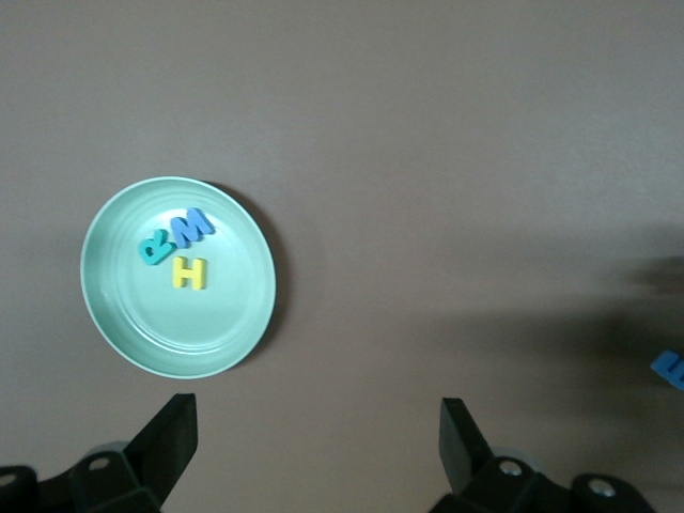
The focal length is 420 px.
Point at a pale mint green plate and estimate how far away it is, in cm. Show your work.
Position in the image: (182, 331)
Opposite edges: (177, 177), (177, 377)
Apparent span = 377 − 177 = 200 px
Physical span ≈ 19.8 cm
Depth = focal length × physical span ÷ apparent span = 420 × 19.8 ÷ 200 = 41.6 cm
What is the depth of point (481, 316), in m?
0.398
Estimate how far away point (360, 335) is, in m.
0.413
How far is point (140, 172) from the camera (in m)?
0.417
